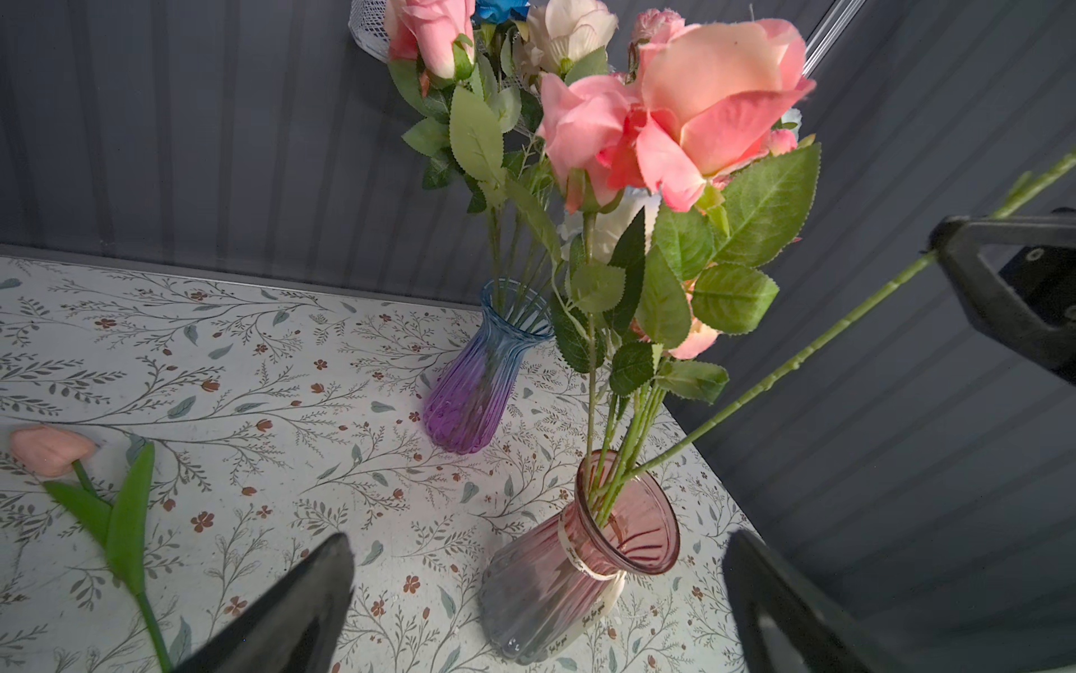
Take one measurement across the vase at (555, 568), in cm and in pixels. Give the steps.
Real span ≈ 22.1 cm
Opposite edges: (482, 623), (661, 490)
Span in pixels = √((661 − 482)² + (623 − 490)²) = 223 px
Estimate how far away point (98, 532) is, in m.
0.299
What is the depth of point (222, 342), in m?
0.468
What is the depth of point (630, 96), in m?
0.165
